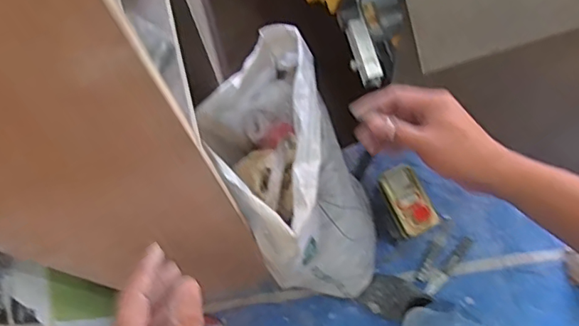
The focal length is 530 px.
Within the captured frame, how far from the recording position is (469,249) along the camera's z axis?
4.913ft

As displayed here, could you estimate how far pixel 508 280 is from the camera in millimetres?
1460

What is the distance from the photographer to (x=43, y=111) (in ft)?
1.533

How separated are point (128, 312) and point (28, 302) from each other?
668 mm

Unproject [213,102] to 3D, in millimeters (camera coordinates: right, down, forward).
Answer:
(-142, -112, 986)

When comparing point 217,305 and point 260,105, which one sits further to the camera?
point 217,305

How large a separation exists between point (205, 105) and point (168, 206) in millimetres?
236

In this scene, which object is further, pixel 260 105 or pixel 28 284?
pixel 260 105

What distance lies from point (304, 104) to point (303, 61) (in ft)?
0.322

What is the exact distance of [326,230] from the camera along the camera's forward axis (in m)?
1.166

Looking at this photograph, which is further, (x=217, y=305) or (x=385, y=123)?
(x=217, y=305)

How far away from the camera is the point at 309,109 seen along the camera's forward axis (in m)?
0.937

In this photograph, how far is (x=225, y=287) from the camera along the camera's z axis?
1.436m

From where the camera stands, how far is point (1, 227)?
2.194 feet

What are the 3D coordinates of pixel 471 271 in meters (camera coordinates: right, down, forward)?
(0.506, 0.302, 1.478)

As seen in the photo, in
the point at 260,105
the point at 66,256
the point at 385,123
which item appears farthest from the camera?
the point at 260,105

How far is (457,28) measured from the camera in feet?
2.342

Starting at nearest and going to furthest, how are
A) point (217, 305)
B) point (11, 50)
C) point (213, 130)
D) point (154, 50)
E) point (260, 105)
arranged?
point (11, 50), point (154, 50), point (213, 130), point (260, 105), point (217, 305)

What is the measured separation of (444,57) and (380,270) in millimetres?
868

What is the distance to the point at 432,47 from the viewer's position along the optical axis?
713 mm

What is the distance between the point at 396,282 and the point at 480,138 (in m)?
1.018

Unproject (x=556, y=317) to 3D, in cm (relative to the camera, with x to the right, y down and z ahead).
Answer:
(71.0, 41.1, 141.1)

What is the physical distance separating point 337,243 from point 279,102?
0.346 meters
